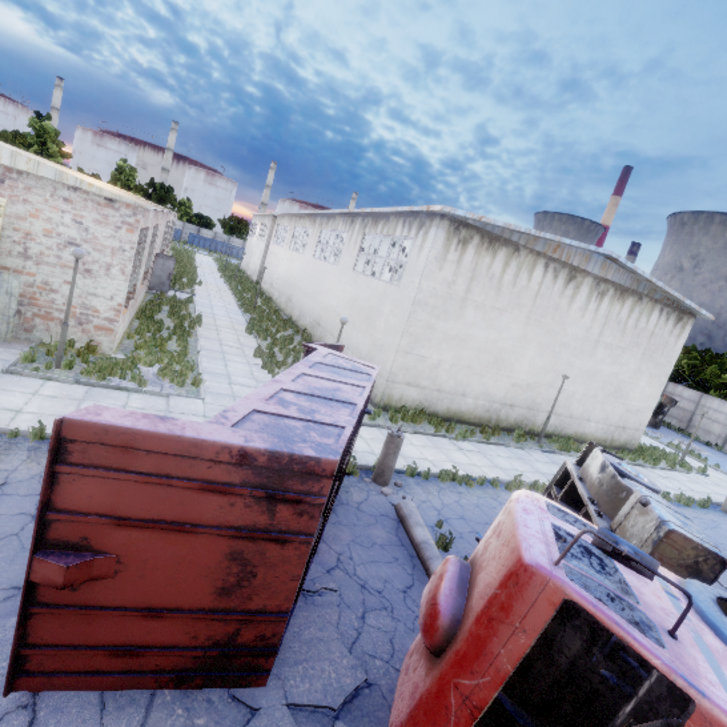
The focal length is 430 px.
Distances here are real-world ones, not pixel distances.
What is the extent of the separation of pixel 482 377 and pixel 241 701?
15512mm

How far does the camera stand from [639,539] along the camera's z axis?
21.8 ft

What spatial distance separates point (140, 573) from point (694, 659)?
16.1 ft

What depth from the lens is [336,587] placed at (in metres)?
7.23

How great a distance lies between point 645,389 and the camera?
2307 cm

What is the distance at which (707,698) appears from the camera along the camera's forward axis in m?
3.09

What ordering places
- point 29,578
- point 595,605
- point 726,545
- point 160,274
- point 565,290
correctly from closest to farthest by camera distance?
point 595,605 < point 29,578 < point 726,545 < point 565,290 < point 160,274

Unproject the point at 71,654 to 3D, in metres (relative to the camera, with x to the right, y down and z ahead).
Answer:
(-3.02, 2.99, 4.42)

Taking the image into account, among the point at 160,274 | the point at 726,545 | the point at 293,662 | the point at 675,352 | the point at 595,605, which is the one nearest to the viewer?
the point at 595,605

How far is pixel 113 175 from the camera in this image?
7481cm

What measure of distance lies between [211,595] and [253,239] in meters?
55.8

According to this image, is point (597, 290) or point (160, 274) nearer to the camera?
point (597, 290)

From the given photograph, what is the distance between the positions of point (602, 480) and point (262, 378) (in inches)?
464

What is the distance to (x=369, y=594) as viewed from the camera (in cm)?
745

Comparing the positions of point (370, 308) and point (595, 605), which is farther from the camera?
point (370, 308)

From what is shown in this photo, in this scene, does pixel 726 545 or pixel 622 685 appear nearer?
pixel 622 685

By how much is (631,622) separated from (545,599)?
132 cm

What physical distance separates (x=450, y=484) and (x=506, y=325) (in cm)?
837

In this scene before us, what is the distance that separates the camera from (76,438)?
12.5 ft

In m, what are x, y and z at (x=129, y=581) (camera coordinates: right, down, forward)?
(-2.41, 2.23, 4.40)

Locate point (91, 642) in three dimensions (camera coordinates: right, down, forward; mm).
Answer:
(-2850, 2899, 4482)

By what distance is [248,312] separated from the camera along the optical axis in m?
29.2

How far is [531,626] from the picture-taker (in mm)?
3687
